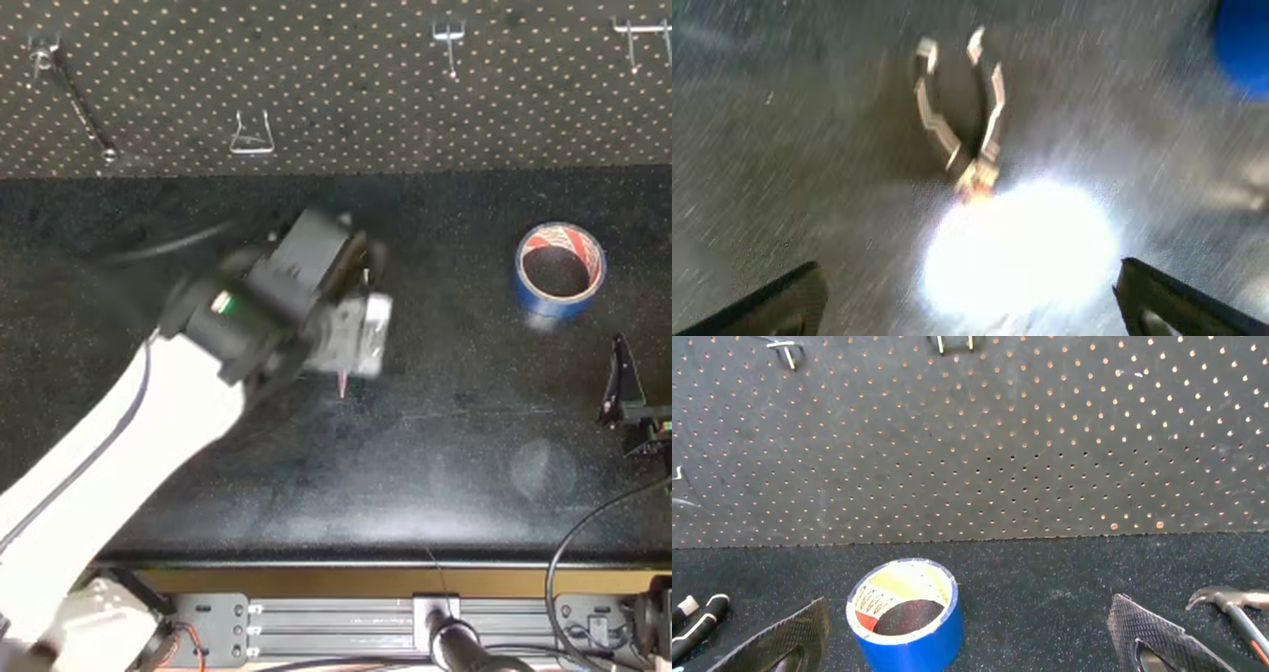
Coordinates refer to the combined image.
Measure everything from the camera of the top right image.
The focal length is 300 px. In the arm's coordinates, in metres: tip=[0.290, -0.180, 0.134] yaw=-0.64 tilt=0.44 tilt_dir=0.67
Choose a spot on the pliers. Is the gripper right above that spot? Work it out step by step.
Pliers: pixel (990, 134)
Going straight down, the gripper lands at: (955, 212)
Offset right in the picture ≈ 0.025 m
Offset up in the picture ≈ 0.056 m
Picture right, in the arm's axes = (cos(yaw), sin(yaw)) = (cos(-0.64), sin(-0.64)) = (0.802, -0.597)
Picture up, in the arm's axes = (-sin(yaw), cos(yaw)) = (0.597, 0.802)
Move = offset right × picture right + offset up × picture up = 0.025 × (0.802, -0.597) + 0.056 × (0.597, 0.802) = (0.053, 0.030) m
Target = tip + move = (0.290, -0.180) + (0.053, 0.030) = (0.343, -0.150) m
Length of the move = √(0.053² + 0.030²) = 0.061 m
Lined up (within 0.02 m)? 0.061 ≥ 0.02, so no
